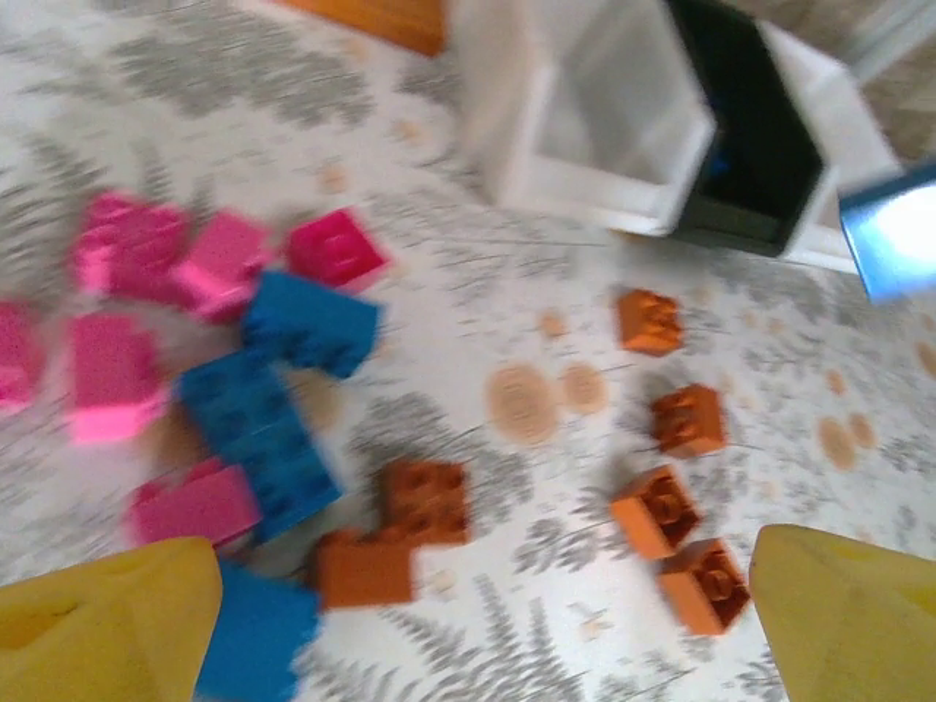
foreground pick, the pink lego near x=212, y=505 vs the blue lego near x=300, y=322:
the pink lego
spatial distance the blue lego near x=300, y=322 to the pink lego near x=212, y=505:
7 centimeters
estimated width of the blue lego near x=300, y=322:
5 centimeters
the pink brick near x=329, y=249 depth (from camera):
24 centimeters
